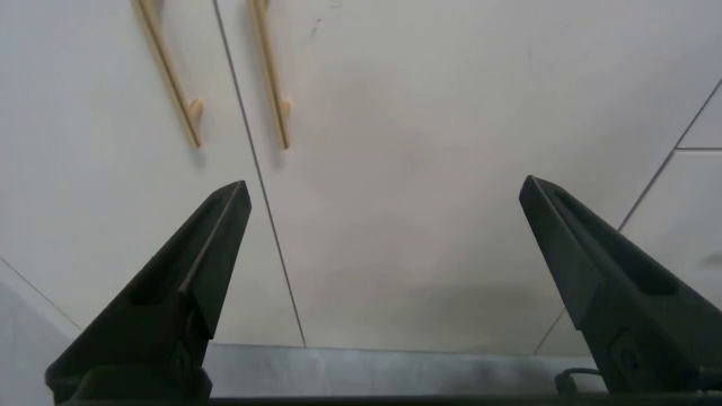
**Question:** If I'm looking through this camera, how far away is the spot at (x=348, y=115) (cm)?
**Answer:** About 28.7 cm from the camera.

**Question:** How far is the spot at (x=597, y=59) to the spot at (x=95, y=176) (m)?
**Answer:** Around 0.425 m.

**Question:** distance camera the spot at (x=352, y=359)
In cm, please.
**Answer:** Depth: 71.9 cm.

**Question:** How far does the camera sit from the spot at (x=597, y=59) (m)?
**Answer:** The camera is 0.251 m from the spot at (x=597, y=59).

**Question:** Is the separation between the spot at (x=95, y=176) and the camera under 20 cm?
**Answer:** No

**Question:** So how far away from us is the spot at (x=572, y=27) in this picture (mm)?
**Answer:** It's 236 mm away.

